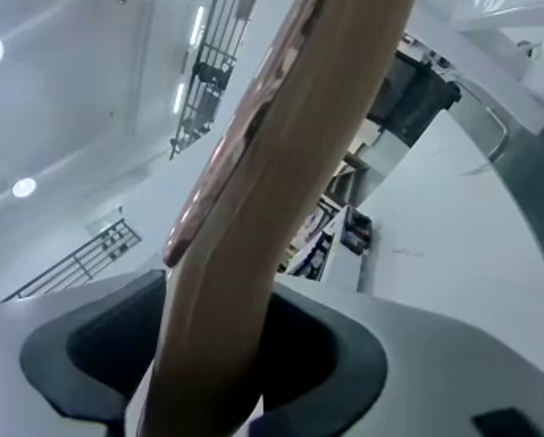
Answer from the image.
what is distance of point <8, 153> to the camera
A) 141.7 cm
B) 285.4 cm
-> B)
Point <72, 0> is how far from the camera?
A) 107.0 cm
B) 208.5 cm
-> B)
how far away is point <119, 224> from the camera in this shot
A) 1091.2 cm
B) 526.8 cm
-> B)
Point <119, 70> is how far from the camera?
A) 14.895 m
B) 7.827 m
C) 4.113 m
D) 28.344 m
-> C)
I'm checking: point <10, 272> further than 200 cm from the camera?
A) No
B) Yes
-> B)
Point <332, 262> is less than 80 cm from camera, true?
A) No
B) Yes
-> B)
